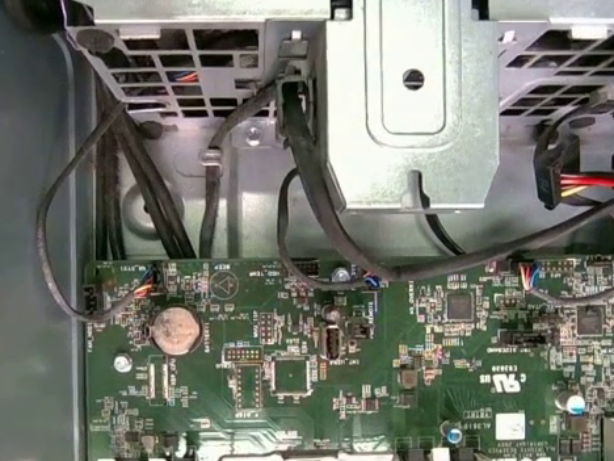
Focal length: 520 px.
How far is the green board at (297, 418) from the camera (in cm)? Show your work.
Real span ≈ 22.5 cm
Edges: (87, 413), (598, 427)
Apparent span = √((598 - 87)² + (427 - 413)²) = 511 px
Distance = focal length · real span / apparent span = 520 · 22.5 / 511 = 22.9 cm
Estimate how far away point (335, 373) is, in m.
0.225
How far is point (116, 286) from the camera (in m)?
0.223
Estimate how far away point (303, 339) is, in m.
0.225
